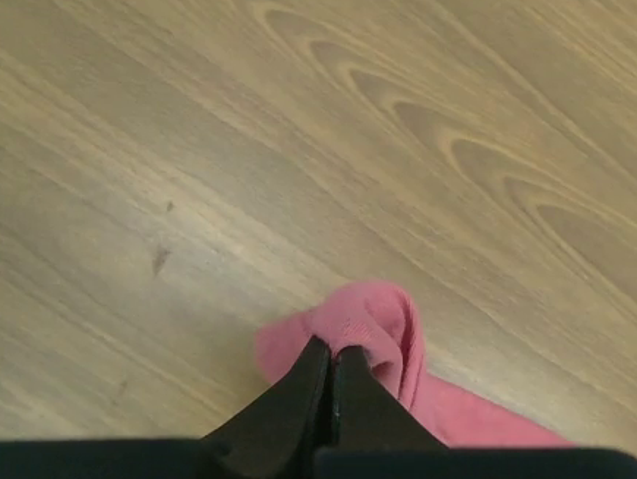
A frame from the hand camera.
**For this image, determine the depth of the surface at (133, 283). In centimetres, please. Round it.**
About 26 centimetres

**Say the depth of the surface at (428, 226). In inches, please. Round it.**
About 11 inches

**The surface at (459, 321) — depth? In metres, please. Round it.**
About 0.28 metres

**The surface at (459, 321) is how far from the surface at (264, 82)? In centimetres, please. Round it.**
About 15 centimetres

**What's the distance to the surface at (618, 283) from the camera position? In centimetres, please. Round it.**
About 30 centimetres

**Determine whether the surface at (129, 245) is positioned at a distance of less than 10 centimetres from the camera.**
No

